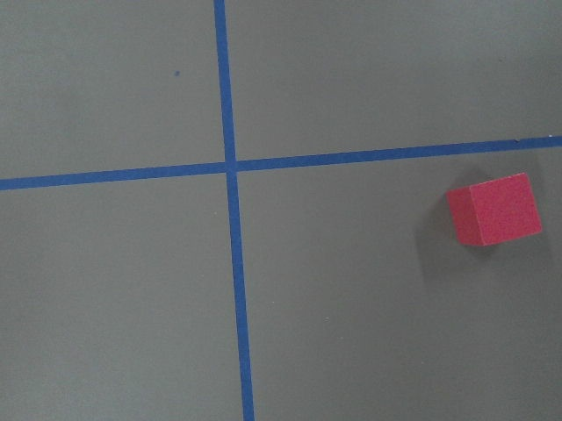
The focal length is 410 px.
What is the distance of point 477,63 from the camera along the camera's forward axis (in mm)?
381

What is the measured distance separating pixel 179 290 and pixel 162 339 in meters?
0.05

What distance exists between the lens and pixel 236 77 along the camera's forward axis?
0.38 metres

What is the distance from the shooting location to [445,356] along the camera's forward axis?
0.38m

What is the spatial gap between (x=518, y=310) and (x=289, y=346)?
0.707ft

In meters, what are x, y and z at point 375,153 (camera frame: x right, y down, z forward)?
(0.088, -0.055, 0.381)

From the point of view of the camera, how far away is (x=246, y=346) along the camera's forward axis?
37.7 cm

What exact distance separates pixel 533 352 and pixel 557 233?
11.3cm

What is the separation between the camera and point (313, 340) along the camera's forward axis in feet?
1.24

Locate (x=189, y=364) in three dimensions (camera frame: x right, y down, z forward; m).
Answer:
(-0.085, 0.141, 0.377)

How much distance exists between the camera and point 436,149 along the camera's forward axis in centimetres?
38.1

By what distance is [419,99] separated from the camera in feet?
1.25

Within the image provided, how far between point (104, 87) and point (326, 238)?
9.90 inches

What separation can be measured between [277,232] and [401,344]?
15.5cm

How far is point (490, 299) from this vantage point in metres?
0.38

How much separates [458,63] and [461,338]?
0.26 meters

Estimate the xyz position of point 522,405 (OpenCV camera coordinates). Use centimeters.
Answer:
(22.4, 18.0, 37.6)

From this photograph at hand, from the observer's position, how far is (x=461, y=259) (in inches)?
14.91
